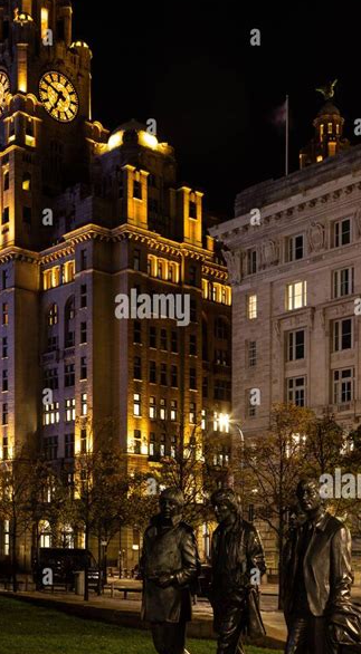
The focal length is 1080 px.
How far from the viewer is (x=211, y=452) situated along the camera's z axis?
54.6m

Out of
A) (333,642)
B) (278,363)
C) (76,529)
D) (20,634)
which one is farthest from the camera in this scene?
(278,363)

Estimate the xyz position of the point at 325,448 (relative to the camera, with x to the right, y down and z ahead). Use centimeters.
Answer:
(618, 516, 4612)

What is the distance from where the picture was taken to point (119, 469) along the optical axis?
2857 inches

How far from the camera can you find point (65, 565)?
190 ft

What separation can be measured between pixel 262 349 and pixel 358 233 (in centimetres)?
1130

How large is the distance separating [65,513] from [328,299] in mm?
21260

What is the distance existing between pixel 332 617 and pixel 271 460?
3975 cm

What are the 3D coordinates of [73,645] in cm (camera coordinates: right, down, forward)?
(-186, 552, 1861)

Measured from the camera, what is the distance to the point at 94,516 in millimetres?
58467

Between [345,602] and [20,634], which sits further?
[20,634]

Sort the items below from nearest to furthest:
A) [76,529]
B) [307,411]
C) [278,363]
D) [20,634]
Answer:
[20,634] → [307,411] → [76,529] → [278,363]

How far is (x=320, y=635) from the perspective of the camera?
10.6m

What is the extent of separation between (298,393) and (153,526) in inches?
2292

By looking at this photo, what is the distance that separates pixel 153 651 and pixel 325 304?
51358 mm

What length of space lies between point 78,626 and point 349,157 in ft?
162

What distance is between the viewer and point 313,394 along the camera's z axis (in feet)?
225

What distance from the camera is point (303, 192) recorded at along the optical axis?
70154mm

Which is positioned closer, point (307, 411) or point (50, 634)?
point (50, 634)

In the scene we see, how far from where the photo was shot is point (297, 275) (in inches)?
2801

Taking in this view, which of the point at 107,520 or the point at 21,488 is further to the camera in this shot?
the point at 21,488

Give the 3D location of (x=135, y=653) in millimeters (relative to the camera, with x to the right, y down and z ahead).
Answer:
(-745, 5457, 17970)

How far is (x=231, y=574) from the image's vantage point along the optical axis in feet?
39.9
